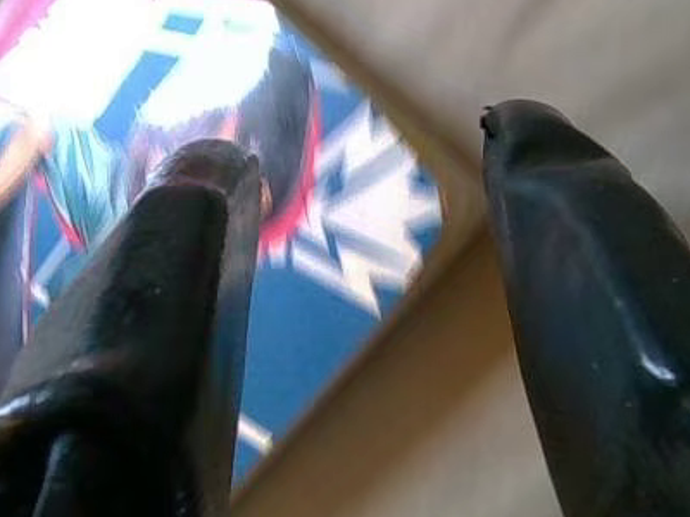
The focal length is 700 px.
(1) Let me know the depth of pixel [508, 221]. (in centimetres) Tell me briefly.
Solution: The camera is 8.8 centimeters from pixel [508, 221].
(2) Not the pixel distance, the real one: how far is pixel [508, 221] from pixel [295, 412], in centimetres? Tell me briefly.
Solution: That's roughly 6.4 centimeters.
(3) Work out how much farther pixel [11, 224] lies from the camera than pixel [238, 12] does. (in centimetres) Tell me briefly.
Solution: Close to 3.5 centimeters.
(4) Between pixel [375, 478] and pixel [199, 37], what's closest to the camera? Tell me briefly.
Solution: Pretty sure it's pixel [375, 478].
(5) What's the camera depth reading for pixel [295, 412], in centimetres? Tell me briefly.
Solution: 13.4 centimeters, roughly.
(6) From pixel [199, 37], how far is pixel [375, 478], in centimetres? Tell me briefly.
Solution: Approximately 10.7 centimeters.
(7) Find the distance between pixel [430, 52] and pixel [238, 12]. (in centimetres) Tell me briefly.
Solution: The distance is about 5.0 centimeters.
(8) Give me the range from the camera to pixel [430, 52]. (in centimetres) Tell me briefly.
Solution: Around 13.5 centimeters.
